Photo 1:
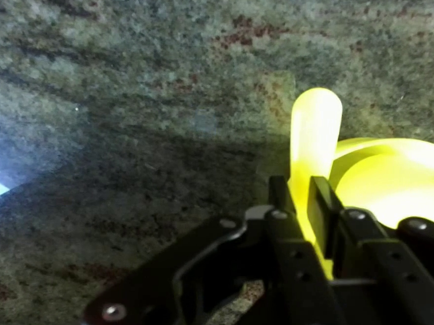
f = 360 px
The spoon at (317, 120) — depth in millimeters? 162
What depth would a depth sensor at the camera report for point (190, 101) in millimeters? 215
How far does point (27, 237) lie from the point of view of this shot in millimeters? 246
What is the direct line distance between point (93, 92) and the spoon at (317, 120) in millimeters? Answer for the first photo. 131
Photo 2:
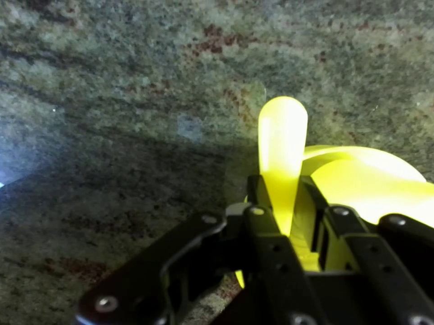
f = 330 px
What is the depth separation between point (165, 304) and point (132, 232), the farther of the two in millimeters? 150
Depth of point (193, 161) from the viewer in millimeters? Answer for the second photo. 220
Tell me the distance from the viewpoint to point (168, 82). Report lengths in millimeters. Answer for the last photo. 204
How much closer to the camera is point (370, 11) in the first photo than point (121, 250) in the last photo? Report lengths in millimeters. 41
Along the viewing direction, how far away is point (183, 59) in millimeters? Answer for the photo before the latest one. 207
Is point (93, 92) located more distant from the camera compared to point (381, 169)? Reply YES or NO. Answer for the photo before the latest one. YES.
